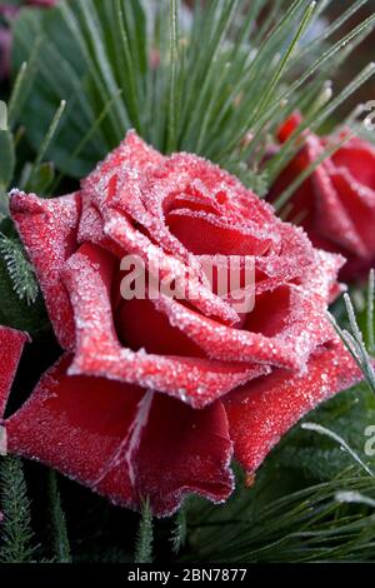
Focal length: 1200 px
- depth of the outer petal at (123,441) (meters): 0.323
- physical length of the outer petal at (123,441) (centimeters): 6.0
